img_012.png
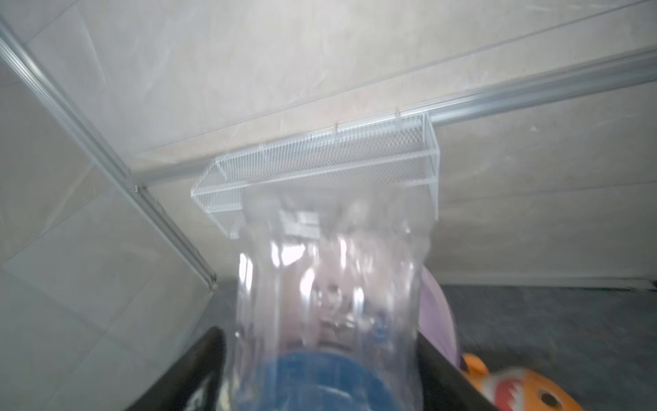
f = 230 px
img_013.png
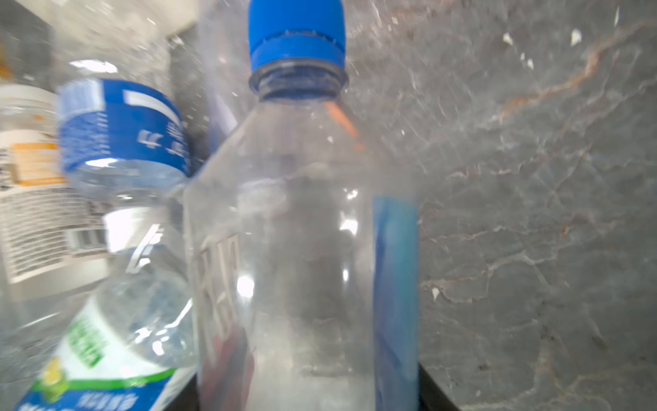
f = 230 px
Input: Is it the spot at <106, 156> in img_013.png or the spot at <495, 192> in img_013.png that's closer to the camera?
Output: the spot at <106, 156> in img_013.png
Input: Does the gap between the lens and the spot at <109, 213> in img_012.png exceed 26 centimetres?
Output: yes
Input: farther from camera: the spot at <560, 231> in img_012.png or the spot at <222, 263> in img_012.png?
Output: the spot at <222, 263> in img_012.png
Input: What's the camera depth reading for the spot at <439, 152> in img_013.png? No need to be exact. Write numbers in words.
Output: seventeen centimetres
